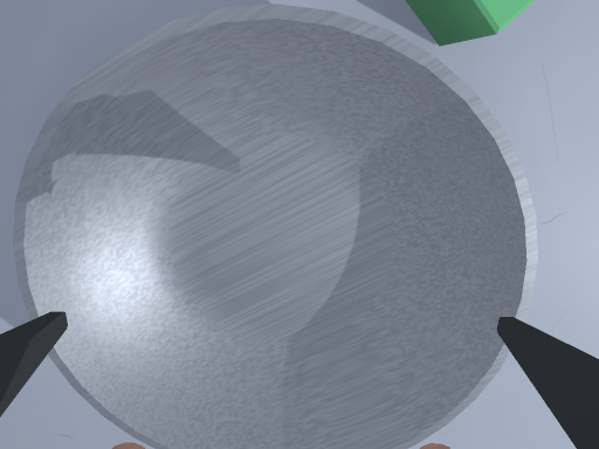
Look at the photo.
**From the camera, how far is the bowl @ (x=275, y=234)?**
About 14.6 centimetres

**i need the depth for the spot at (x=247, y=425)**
About 15.0 centimetres

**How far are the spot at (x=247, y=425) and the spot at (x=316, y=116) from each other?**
About 11.3 centimetres

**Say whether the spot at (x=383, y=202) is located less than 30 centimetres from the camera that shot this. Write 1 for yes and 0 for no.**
1

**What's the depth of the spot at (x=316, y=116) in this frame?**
About 12.6 centimetres

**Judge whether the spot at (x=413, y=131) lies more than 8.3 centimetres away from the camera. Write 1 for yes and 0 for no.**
1

